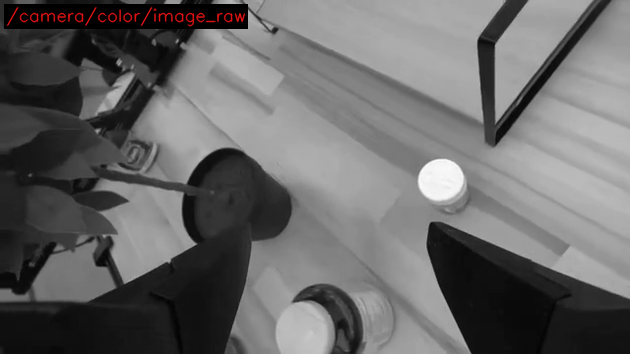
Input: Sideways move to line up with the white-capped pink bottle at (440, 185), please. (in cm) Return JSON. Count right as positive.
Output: {"right_cm": 10}
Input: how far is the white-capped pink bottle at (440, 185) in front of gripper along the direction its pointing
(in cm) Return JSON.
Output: {"result_cm": 16}
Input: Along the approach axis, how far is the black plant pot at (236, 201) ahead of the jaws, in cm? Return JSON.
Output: {"result_cm": 25}
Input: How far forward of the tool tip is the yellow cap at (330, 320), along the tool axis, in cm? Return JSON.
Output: {"result_cm": 9}
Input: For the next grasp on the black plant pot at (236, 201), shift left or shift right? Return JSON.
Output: {"result": "left"}
